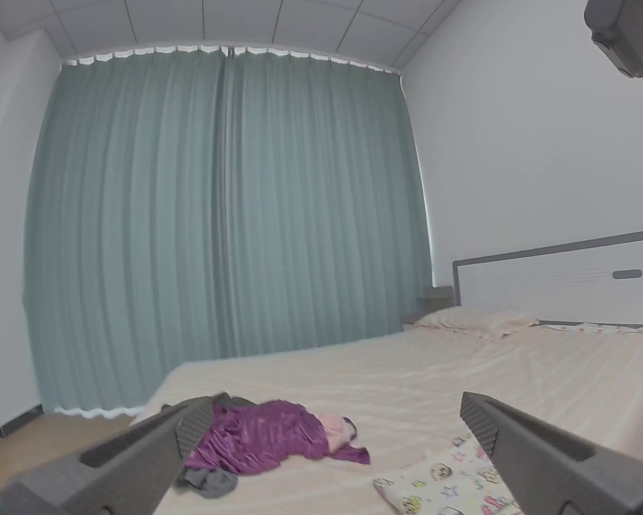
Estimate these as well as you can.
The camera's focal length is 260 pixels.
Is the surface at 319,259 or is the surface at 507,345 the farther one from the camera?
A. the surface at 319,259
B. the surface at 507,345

A

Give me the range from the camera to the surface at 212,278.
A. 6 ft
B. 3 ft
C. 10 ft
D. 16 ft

A

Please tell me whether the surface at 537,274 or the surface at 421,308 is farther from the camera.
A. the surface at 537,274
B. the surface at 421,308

B

